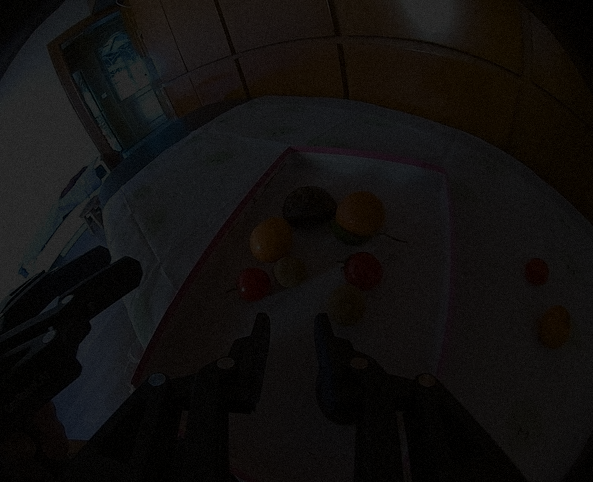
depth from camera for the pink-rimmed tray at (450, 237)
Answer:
~0.147 m.
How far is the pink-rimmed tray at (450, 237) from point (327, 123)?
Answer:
~0.302 m.
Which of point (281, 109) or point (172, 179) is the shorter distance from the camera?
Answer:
Point (172, 179).
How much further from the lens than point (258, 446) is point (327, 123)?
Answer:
~0.229 m.
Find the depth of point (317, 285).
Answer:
~0.178 m.
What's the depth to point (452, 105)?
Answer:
~0.276 m.
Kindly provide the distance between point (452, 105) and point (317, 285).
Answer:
~0.432 m.
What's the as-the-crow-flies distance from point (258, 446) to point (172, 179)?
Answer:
~0.415 m.
